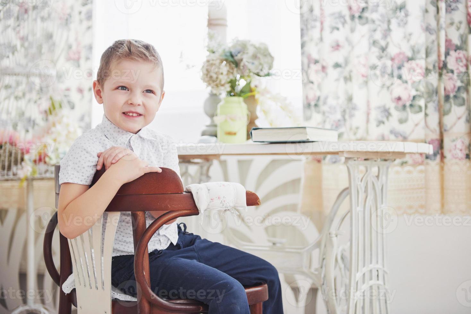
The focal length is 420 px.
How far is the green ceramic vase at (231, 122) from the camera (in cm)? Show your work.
Endpoints: (231, 96), (231, 143)
Physical size ≈ 17.3 cm
Size in the image = 143 − 96 = 47 px
Depth = focal length × physical size ÷ size in the image = 420 × 17.3 ÷ 47 = 154.6 cm
